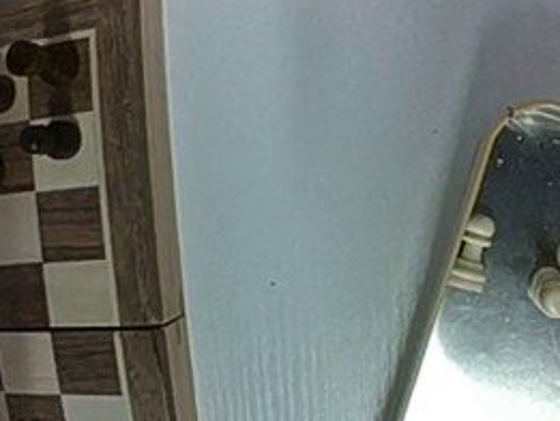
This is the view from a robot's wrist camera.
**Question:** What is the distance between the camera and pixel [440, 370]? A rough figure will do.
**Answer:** 28 centimetres

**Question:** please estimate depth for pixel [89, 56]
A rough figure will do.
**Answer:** 29 centimetres

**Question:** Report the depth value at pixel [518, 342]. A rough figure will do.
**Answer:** 28 centimetres

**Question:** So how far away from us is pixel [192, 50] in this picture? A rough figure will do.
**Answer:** 30 centimetres

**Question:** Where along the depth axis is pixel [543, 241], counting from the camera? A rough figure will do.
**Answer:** 27 centimetres

